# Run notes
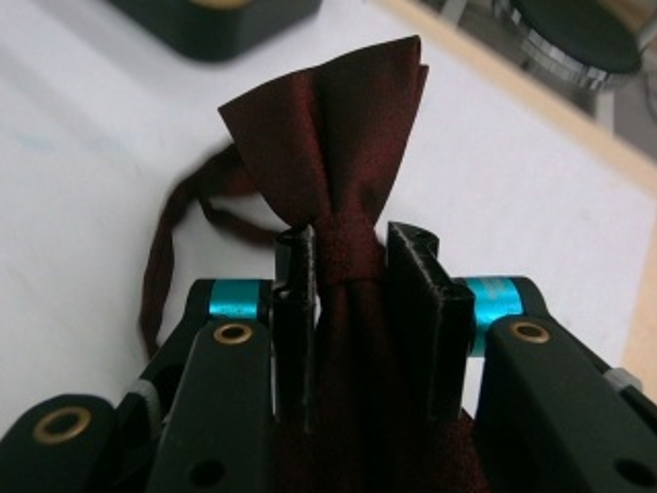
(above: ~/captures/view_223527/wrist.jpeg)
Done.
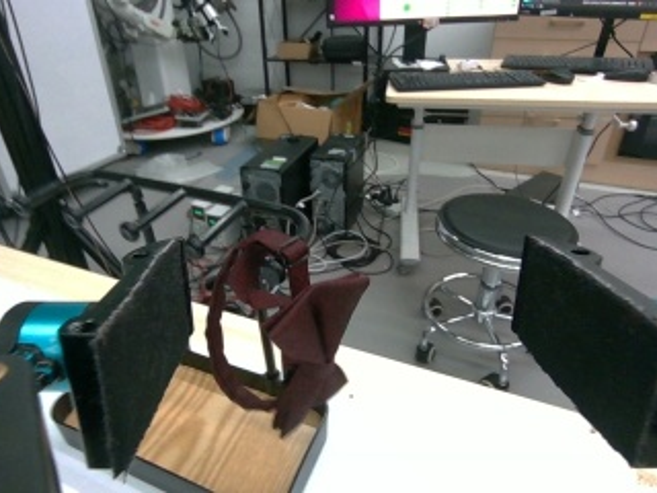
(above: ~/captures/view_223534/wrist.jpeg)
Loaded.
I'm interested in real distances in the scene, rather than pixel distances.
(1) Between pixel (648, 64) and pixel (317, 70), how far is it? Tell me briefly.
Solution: The distance from pixel (317, 70) to pixel (648, 64) is 205.8cm.
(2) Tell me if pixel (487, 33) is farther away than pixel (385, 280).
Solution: yes
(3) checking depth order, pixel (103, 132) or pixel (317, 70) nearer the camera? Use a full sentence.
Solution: Of pixel (103, 132) and pixel (317, 70), the shallower in depth is pixel (103, 132).
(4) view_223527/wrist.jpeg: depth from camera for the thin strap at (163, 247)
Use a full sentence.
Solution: The distance from the camera to the thin strap at (163, 247) is 14.2cm.
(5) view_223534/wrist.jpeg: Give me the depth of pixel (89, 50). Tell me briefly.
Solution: Pixel (89, 50) has a depth from the camera of 203.4cm.
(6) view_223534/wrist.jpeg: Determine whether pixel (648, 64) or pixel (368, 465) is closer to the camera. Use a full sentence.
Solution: Comparing pixel (648, 64) and pixel (368, 465), the smaller distance from the camera belongs to pixel (368, 465).
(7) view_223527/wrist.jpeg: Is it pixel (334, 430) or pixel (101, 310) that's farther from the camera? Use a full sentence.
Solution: Between pixel (334, 430) and pixel (101, 310), the one lying at greater depth is pixel (101, 310).
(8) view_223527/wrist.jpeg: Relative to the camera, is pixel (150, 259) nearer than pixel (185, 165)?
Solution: yes
